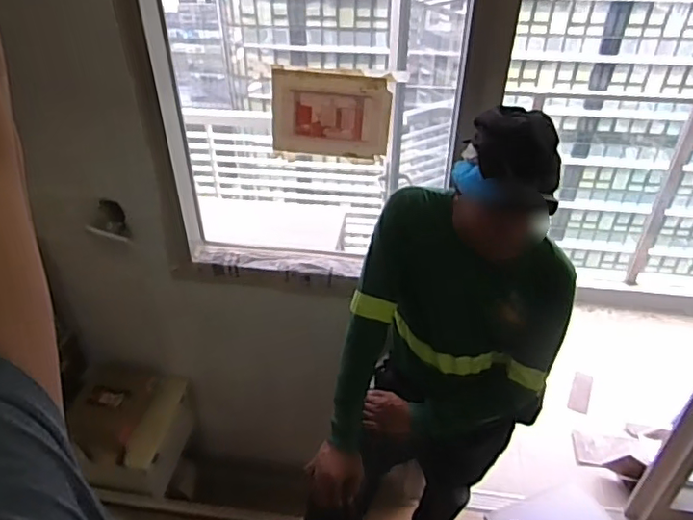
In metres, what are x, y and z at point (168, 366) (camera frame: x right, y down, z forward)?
(-0.640, 0.383, 1.975)

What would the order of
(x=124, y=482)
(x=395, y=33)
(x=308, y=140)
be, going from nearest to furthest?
(x=308, y=140)
(x=124, y=482)
(x=395, y=33)

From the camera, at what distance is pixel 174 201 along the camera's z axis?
1.499 meters

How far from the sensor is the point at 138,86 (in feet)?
4.294

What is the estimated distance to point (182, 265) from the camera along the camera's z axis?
64.88 inches

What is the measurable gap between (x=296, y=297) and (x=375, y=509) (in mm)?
914

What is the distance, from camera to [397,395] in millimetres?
1426

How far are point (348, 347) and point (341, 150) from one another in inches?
19.90

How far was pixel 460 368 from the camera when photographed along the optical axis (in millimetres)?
1337

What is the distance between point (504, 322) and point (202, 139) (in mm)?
1728

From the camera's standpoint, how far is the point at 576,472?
7.847 ft

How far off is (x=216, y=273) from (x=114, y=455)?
0.647 m

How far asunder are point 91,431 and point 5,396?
5.701 feet

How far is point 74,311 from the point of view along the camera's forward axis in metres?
1.934

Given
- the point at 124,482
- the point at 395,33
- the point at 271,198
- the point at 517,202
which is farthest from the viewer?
the point at 271,198

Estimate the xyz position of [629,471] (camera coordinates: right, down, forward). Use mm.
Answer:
(1115, 834, 2228)

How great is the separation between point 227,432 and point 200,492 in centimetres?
27.5

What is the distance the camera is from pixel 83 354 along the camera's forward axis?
2.063 m

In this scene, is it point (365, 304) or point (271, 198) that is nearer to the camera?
point (365, 304)

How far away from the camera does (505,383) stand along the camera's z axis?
4.502 feet

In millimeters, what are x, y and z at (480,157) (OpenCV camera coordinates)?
(248, -189, 1044)

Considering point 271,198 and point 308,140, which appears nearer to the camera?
point 308,140

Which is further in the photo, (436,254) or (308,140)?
(308,140)
